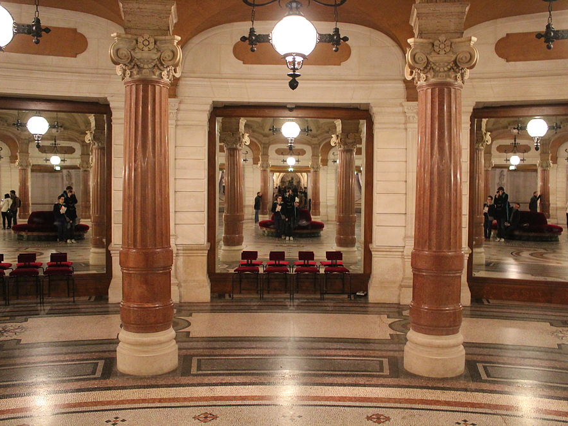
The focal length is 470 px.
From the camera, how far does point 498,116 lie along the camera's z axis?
784 centimetres

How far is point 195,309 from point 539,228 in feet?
42.1

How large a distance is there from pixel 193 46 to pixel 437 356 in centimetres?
604

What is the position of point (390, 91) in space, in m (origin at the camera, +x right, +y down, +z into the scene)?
(1.78, -2.05, 7.89)

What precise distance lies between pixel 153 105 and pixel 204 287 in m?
3.97

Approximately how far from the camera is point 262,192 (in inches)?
987

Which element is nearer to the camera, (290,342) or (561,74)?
(290,342)

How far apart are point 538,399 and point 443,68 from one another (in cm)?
331

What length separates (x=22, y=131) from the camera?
1990 centimetres

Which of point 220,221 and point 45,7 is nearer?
point 45,7

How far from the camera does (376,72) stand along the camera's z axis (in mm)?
7895

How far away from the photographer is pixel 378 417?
392 cm

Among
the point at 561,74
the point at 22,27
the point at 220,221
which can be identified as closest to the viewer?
the point at 22,27

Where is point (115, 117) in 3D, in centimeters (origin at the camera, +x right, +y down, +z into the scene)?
(-276, -157, 771)

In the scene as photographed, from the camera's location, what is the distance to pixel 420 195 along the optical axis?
4.90 metres

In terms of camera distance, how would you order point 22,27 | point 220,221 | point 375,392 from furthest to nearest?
point 220,221 → point 22,27 → point 375,392

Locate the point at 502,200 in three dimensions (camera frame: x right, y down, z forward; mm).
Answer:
(6827, -399, 14650)

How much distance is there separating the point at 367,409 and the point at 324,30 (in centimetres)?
618

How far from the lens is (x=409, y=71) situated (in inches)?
204

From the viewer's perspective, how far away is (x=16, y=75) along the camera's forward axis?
7348 millimetres

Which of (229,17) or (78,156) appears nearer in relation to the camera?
(229,17)

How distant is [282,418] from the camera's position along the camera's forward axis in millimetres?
3879

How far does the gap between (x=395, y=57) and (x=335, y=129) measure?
1317 cm
